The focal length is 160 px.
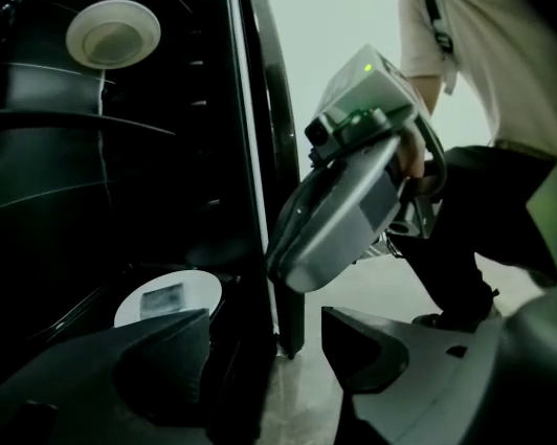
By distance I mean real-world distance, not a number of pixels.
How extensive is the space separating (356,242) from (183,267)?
284mm

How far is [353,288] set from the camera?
1.805 feet

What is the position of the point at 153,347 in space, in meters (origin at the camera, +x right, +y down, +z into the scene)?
(-0.031, 0.032, 0.026)

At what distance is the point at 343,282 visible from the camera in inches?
23.25

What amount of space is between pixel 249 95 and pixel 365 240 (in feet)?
0.745

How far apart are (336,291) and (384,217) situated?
55.0 cm

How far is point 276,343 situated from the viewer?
309 millimetres

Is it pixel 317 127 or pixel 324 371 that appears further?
pixel 324 371

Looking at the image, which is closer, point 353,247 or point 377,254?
point 353,247

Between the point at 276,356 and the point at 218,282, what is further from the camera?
the point at 276,356

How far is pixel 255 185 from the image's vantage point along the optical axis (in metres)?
0.211

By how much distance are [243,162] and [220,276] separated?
0.180 meters

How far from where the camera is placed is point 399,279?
1.854 ft

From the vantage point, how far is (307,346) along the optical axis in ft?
1.124

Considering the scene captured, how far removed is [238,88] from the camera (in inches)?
6.76

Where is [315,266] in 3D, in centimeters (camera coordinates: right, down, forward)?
(2.0, 2.3, 8.0)

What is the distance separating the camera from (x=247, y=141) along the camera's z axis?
0.632ft
